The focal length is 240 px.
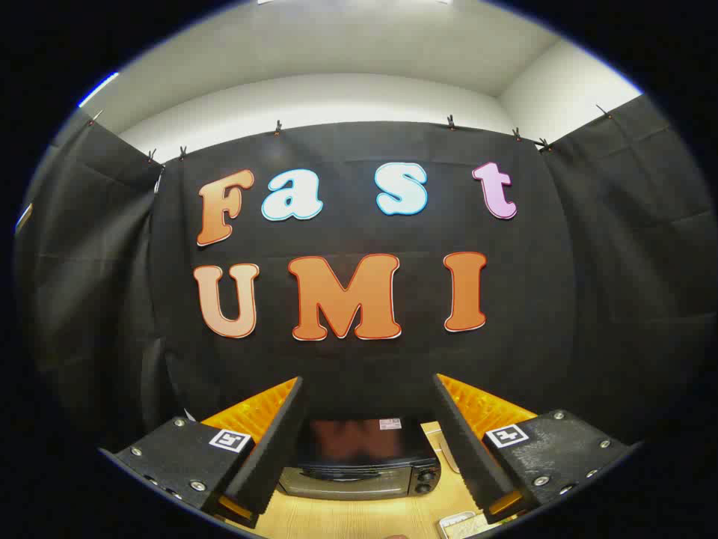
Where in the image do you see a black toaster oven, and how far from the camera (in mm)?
[360,458], 318 mm

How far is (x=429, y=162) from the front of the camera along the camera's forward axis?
2.719 feet

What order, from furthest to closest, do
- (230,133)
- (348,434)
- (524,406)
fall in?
(230,133)
(524,406)
(348,434)

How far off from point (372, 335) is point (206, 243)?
27.46 inches

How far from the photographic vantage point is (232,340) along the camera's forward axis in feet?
2.46

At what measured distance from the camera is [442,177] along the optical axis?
0.82 meters

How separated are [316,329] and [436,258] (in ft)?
1.52

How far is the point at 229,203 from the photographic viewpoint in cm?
79.1

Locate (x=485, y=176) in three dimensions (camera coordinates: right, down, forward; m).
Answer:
(0.508, -0.442, 0.835)

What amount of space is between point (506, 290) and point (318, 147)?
0.93 meters

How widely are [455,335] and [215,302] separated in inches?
33.06

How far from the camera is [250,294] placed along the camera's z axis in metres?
0.75

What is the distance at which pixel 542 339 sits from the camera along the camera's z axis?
72.8cm

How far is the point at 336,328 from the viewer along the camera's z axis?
28.80 inches

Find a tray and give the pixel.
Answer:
[458,524]

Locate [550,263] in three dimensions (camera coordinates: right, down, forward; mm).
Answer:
(784, -37, 778)

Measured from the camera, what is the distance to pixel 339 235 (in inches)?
30.54

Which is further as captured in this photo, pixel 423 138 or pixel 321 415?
pixel 423 138

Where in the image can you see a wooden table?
[357,518]

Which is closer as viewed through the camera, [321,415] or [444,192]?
[321,415]
